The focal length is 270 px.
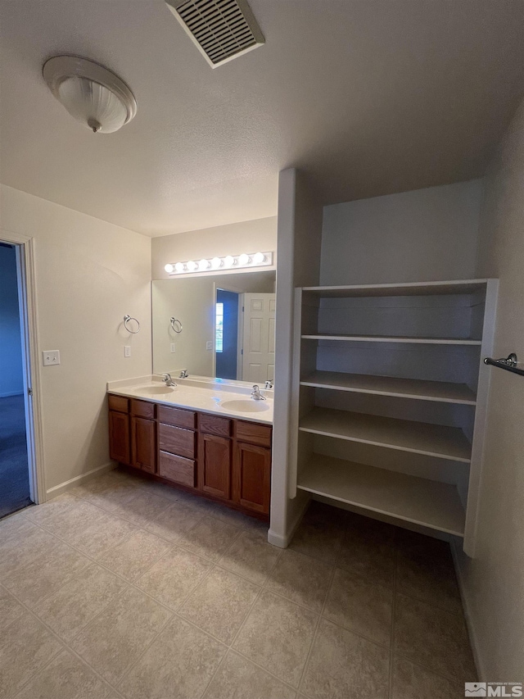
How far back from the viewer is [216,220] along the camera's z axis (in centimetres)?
236

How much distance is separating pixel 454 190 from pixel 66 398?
329cm

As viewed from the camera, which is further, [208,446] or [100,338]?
[100,338]

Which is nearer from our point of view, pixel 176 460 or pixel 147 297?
pixel 176 460

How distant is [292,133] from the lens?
1.29m

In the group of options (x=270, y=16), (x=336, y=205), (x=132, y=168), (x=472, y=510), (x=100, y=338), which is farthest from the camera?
(x=100, y=338)

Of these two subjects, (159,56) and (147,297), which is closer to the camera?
(159,56)

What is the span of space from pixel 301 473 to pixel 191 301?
74.2 inches

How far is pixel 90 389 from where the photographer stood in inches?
96.4

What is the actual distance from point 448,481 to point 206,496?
1762mm

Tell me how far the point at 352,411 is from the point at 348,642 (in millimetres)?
1228

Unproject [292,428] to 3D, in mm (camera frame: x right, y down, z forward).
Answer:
(196, 508, 1700)

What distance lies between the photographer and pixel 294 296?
1621mm

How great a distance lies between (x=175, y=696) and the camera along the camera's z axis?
1.05 meters

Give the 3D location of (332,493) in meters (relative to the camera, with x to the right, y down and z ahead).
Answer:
(0.44, 0.91, 1.69)

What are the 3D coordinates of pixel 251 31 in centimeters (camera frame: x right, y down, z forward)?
(-3, -99, 83)

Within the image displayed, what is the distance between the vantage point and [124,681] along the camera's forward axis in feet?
3.59

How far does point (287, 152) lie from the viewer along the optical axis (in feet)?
4.72

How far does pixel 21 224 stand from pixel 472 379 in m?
3.16

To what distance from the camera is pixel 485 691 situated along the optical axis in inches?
40.4

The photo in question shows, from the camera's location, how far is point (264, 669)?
3.76 feet

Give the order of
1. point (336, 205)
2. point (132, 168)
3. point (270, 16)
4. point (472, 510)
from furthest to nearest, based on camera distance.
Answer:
point (336, 205) > point (132, 168) > point (472, 510) > point (270, 16)

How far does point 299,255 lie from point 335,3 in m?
1.00
